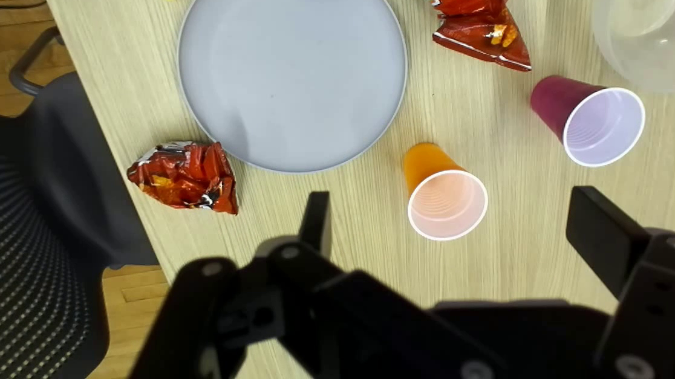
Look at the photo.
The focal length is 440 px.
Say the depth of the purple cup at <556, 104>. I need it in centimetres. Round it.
The depth is 51 cm.
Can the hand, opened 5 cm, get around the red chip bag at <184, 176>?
No
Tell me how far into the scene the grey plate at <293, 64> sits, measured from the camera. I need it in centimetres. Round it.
The grey plate at <293, 64> sits about 53 cm away.
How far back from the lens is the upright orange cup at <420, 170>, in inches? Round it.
I'd estimate 21 in.
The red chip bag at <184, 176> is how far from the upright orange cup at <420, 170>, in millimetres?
274 mm
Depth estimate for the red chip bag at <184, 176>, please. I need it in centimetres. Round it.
51 cm from the camera.
